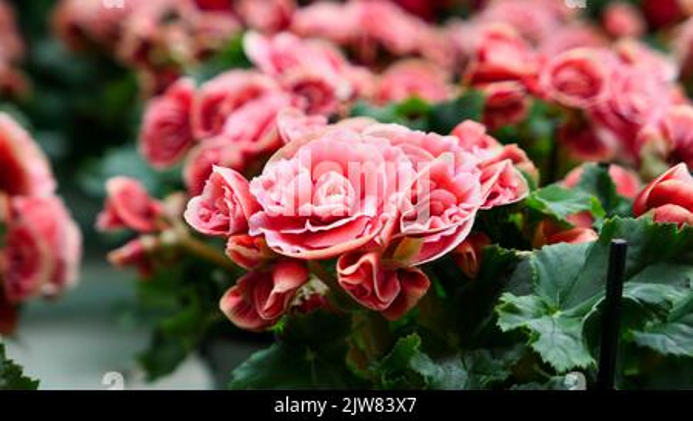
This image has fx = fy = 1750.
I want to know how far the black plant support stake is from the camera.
~64.0 cm.
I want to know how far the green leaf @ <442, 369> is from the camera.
~67.1 cm.
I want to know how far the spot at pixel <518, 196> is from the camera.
~68.8 cm.
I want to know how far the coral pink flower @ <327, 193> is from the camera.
~65.1 cm.
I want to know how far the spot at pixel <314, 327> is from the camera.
~70.8 cm.
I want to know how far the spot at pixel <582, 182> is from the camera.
~75.5 cm.
